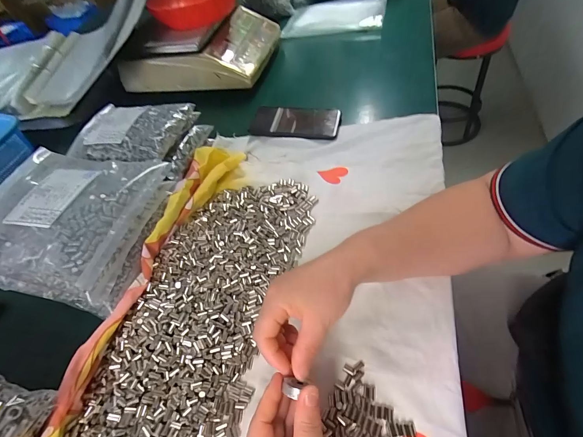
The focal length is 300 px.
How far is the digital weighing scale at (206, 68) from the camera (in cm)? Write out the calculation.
Edges: (126, 90), (280, 28)
Physical size ≈ 40.6 cm
Size in pixels = √((280 − 126)² + (90 − 28)²) = 166 px
Distance from the camera = focal length × physical size ÷ size in pixels = 300 × 40.6 ÷ 166 = 73.4 cm
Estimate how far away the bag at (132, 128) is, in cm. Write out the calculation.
Edges: (67, 153), (199, 112)
Physical size ≈ 22.0 cm
Size in pixels = √((199 − 67)² + (153 − 112)²) = 138 px
Distance from the camera = focal length × physical size ÷ size in pixels = 300 × 22.0 ÷ 138 = 47.8 cm
